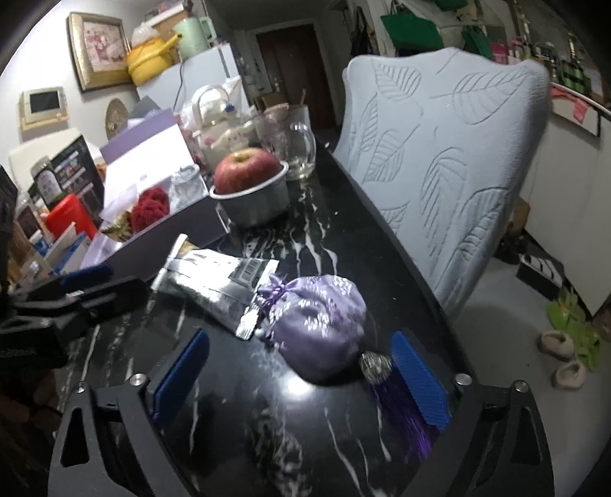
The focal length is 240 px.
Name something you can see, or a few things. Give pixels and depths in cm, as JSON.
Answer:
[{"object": "black table", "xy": [313, 432], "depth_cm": 11.0}, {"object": "silver packet", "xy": [218, 279], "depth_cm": 17.8}, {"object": "lilac pouch", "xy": [321, 329], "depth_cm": 11.6}]

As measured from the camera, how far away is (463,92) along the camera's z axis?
194mm

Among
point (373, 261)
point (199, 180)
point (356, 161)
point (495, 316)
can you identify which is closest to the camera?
point (373, 261)

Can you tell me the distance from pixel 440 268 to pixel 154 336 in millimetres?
346

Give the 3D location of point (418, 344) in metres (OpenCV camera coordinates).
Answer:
(0.053, 0.037, 0.092)

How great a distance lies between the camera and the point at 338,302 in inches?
4.73

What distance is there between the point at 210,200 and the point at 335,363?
0.725 ft

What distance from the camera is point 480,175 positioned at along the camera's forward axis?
197 mm

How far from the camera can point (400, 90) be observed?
12.26 inches

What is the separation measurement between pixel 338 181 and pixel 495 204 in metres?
0.215

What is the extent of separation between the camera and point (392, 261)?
0.632ft

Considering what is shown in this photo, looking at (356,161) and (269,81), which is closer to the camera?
(356,161)

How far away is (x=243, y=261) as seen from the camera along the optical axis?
19.0 cm

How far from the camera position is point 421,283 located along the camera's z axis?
0.172 metres

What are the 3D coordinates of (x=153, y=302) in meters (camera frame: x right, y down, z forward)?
(-0.164, 0.046, 0.223)

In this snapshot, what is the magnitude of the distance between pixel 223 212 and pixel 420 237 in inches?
10.85

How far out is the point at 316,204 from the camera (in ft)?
0.941

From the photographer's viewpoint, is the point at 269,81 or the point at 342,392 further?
the point at 269,81
